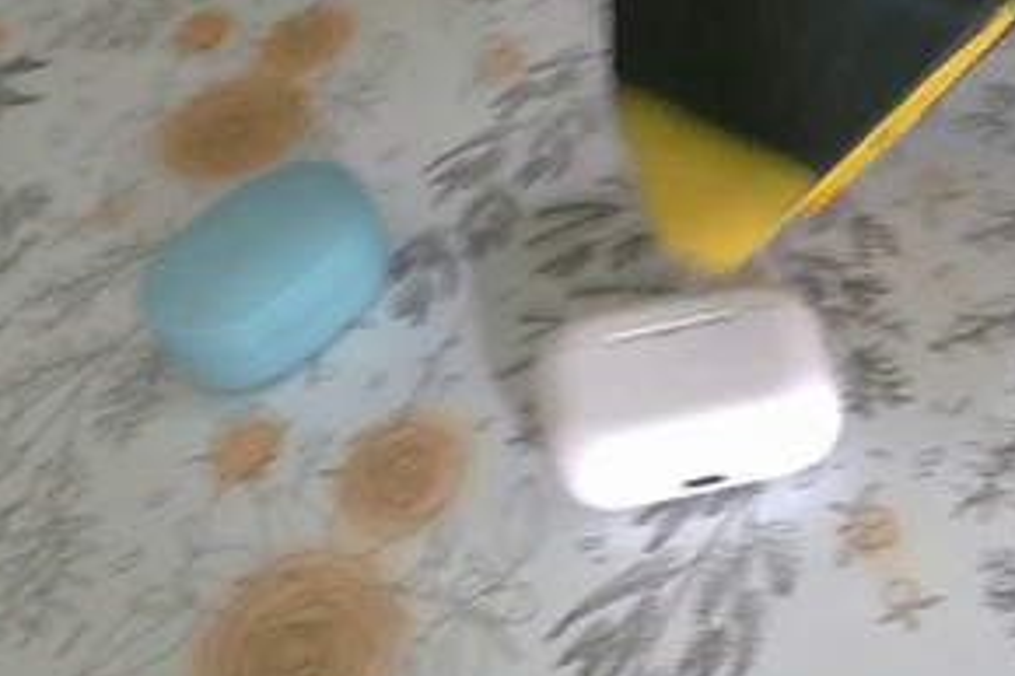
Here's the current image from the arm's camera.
From which side should air be blown at the white charging case at (691, 394) to move it toward the photo's middle, left or right?
Options: right | left

right

Sweeping sideways from the photo's centre, which direction gets you to the white charging case at (691, 394) before you hit the edge, right or left?
Options: left | right

right

